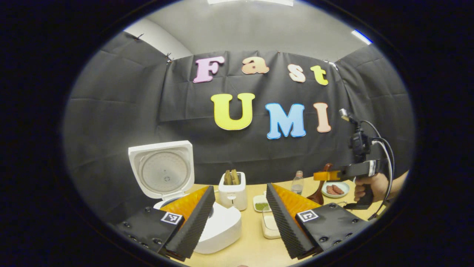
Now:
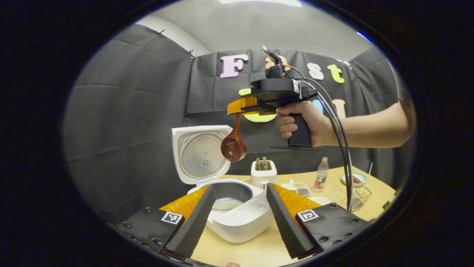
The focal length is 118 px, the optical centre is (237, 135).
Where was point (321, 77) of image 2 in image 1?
[303, 79]
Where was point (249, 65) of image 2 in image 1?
[224, 68]
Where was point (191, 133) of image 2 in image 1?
[147, 152]
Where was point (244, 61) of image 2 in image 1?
[220, 64]
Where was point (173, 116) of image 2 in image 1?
[145, 125]
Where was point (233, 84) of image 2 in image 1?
[206, 89]
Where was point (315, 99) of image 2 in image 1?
[295, 104]
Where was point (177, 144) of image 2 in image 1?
[134, 163]
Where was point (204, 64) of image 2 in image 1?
[179, 68]
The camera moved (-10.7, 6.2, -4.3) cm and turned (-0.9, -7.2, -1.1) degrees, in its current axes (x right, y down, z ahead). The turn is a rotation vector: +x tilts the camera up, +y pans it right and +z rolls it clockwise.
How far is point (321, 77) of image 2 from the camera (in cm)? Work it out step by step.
Match in image 1: (303, 79)
Lens distortion: too large to triangulate
Estimated depth ~ 85.1 cm
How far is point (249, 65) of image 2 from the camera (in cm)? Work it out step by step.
Match in image 1: (224, 68)
Lens distortion: too large to triangulate
Estimated depth ~ 96.3 cm
